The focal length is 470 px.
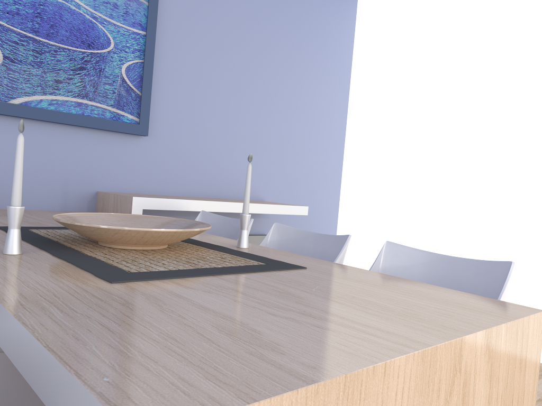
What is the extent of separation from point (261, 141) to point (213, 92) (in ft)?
1.77

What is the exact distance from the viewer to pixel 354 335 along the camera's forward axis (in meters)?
0.75

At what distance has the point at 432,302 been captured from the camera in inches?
41.6

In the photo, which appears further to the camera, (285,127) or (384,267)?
(285,127)

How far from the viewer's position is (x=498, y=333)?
2.97 feet

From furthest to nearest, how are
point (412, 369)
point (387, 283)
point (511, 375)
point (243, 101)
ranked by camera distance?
1. point (243, 101)
2. point (387, 283)
3. point (511, 375)
4. point (412, 369)

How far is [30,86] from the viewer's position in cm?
238

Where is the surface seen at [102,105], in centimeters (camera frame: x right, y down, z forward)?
(-94, -55, 264)

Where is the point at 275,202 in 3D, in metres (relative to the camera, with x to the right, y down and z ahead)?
(0.03, 0.00, 3.46)

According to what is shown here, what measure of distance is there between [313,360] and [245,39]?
306 cm

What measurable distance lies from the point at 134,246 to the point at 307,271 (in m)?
0.53

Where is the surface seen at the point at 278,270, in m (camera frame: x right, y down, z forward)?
(0.02, 0.19, 1.29)

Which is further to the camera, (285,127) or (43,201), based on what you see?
(285,127)

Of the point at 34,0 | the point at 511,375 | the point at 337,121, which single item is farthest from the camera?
the point at 337,121

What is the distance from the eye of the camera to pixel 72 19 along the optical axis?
2493 millimetres

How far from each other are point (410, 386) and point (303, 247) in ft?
4.37

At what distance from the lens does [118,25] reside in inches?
105

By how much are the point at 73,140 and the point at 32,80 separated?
378 millimetres

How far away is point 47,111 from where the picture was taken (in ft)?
8.02

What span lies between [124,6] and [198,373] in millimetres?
2608

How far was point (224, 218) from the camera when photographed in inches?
97.6

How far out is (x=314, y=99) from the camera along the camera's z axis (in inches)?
152
